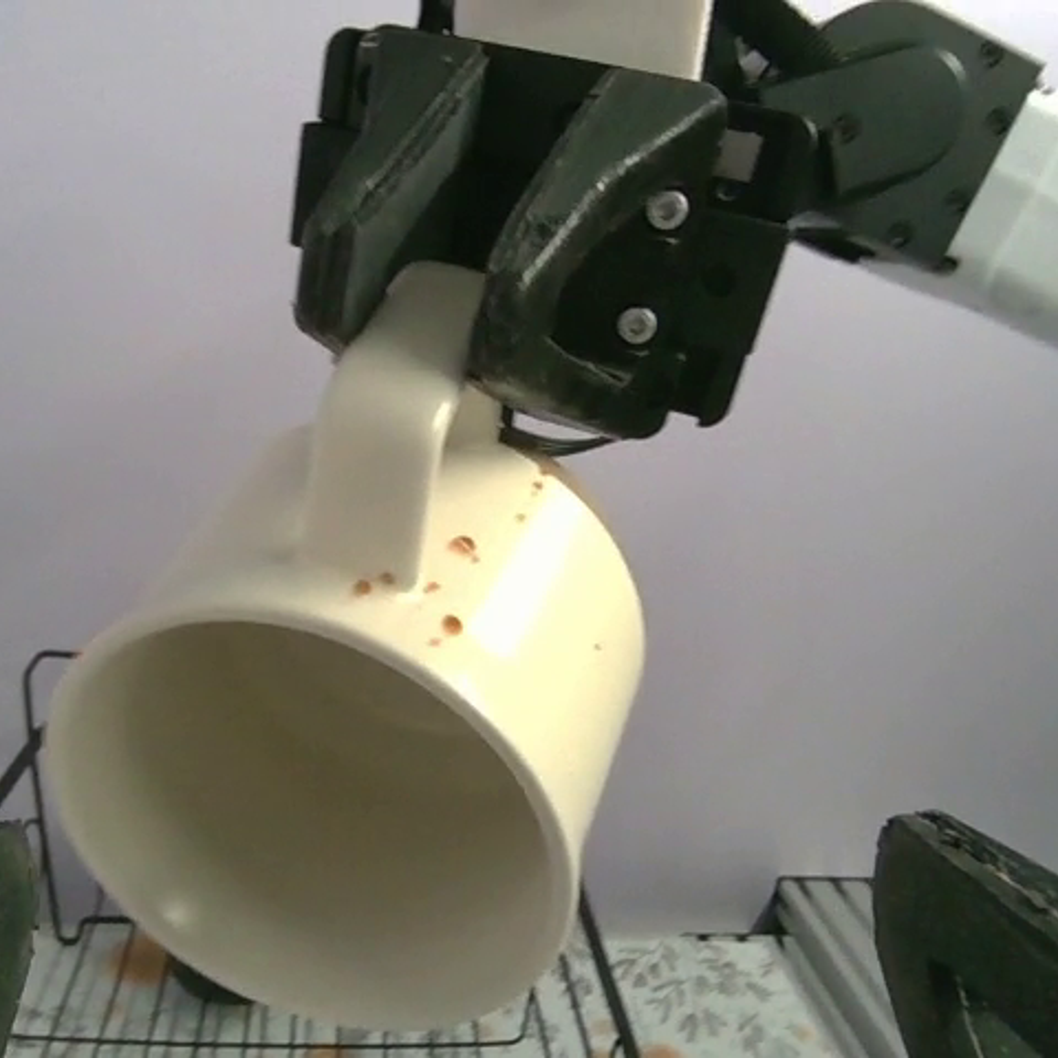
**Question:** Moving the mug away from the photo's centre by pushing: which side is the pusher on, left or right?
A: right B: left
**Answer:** A

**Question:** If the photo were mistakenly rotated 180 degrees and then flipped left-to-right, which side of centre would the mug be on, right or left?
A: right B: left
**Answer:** B

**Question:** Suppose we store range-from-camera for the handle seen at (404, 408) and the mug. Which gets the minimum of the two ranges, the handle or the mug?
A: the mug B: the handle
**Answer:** B

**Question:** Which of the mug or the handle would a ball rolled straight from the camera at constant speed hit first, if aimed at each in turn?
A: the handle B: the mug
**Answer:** A

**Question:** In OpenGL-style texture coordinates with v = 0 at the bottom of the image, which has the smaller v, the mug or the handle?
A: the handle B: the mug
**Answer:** B

